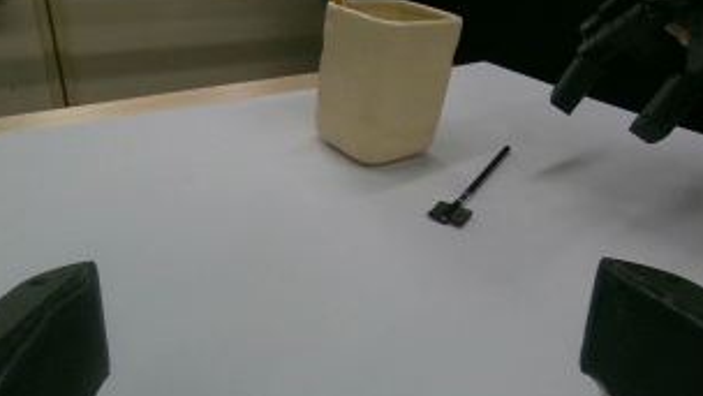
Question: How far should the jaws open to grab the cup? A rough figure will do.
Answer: 98 mm

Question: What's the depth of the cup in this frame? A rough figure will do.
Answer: 338 mm

